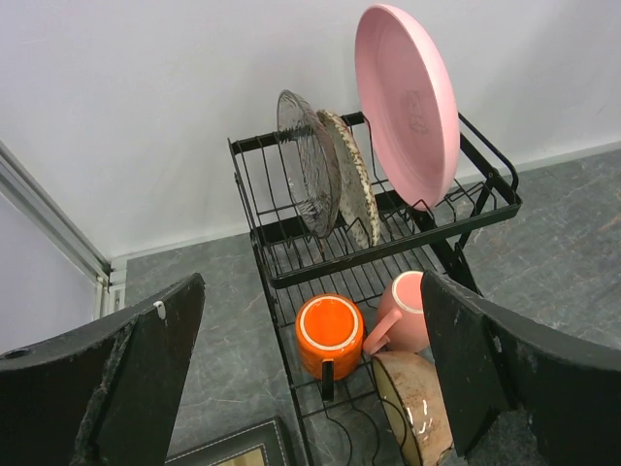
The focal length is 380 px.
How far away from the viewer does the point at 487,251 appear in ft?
2.090

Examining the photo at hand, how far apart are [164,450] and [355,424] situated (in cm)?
42.8

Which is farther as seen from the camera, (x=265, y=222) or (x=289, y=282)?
(x=265, y=222)

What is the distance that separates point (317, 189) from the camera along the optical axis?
396 mm

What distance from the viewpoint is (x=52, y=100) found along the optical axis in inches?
18.05

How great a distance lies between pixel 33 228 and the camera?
538 millimetres

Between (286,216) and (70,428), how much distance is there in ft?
2.054

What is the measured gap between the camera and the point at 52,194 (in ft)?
1.828

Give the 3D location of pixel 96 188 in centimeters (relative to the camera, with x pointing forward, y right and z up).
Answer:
(57.1, -33.2, 6.9)

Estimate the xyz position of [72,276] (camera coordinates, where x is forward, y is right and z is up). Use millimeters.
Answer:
(611, -395, -67)

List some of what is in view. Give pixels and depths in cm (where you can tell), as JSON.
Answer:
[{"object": "speckled plate", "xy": [354, 179], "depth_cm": 35.5}, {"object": "clear glass plate", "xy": [306, 160]}]

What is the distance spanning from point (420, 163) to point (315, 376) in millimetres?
300

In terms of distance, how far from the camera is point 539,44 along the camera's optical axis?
575mm

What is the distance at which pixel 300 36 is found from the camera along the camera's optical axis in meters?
0.478

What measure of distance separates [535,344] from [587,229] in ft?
2.354

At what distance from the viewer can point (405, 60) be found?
361 millimetres

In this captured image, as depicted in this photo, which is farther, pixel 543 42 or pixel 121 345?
pixel 543 42

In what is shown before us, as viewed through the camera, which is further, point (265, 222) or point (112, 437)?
point (265, 222)
